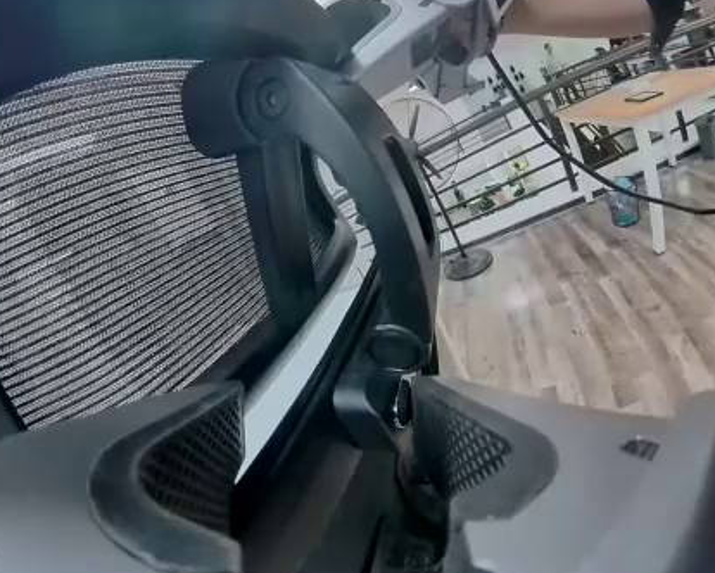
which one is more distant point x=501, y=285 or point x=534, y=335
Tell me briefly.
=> point x=501, y=285
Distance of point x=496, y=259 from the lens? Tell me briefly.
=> It's about 5.7 ft away.
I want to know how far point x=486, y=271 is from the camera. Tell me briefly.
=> Depth: 5.5 ft.
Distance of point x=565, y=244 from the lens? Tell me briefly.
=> Around 4.6 ft.
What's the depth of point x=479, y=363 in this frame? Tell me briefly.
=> 3.8 ft.
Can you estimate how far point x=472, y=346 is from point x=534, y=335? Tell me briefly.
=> Best guess: 1.0 ft.
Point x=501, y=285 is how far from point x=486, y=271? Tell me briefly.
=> Best guess: 0.7 ft.
